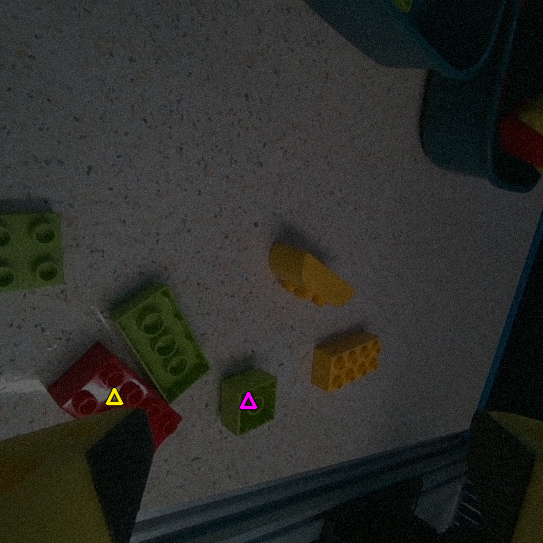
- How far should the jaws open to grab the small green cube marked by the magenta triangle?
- 3.7 cm.
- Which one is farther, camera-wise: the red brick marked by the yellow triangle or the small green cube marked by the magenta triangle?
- The small green cube.
